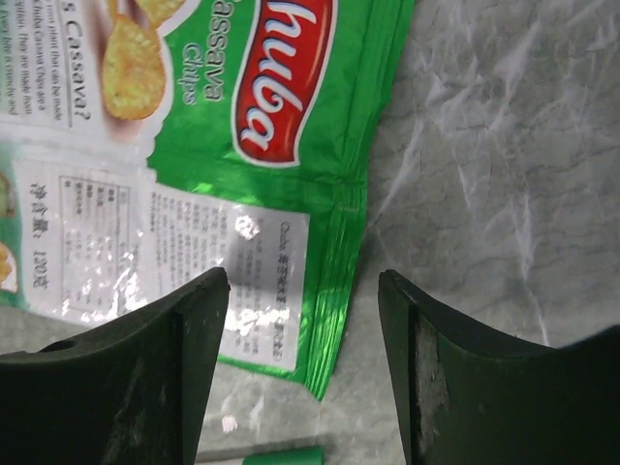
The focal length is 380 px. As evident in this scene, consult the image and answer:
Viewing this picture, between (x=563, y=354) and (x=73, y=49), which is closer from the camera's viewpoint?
(x=563, y=354)

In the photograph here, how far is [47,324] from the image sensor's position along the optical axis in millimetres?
200

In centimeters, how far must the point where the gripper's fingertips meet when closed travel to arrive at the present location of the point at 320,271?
0.5

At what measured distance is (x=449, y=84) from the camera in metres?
0.133

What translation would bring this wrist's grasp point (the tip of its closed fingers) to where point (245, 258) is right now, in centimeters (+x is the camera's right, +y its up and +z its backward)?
(-2.6, 0.5, -0.3)

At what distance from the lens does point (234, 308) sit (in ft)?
0.531

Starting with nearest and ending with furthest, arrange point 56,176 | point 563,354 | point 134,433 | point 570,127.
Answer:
1. point 563,354
2. point 134,433
3. point 570,127
4. point 56,176

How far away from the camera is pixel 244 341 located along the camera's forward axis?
6.55 inches

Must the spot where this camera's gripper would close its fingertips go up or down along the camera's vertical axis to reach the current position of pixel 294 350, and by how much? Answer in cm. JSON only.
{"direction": "down", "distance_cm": 3.5}

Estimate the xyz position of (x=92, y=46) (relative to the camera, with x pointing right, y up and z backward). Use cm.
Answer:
(-8.7, 7.1, -14.6)

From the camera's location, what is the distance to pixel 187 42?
0.443ft

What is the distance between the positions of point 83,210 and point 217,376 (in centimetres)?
9.9

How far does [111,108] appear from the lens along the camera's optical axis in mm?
153

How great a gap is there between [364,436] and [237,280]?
9.5 cm

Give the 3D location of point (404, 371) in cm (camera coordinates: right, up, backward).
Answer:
(2.5, -4.1, -10.9)

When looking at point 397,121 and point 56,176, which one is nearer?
point 397,121

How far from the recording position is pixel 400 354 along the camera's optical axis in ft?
0.373

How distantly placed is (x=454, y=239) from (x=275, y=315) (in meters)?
0.078

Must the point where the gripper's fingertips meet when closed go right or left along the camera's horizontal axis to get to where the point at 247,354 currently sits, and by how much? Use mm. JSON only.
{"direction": "left", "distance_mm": 28}

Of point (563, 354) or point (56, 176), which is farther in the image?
point (56, 176)

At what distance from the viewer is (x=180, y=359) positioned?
0.099 meters

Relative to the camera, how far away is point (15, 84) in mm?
153

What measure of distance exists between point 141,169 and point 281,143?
0.210 ft

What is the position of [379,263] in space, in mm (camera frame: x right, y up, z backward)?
(25, -14, -154)

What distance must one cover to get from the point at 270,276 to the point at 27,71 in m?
0.129

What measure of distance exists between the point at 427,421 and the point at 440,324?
0.074ft

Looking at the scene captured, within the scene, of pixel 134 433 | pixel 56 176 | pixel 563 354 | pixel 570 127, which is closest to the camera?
pixel 563 354
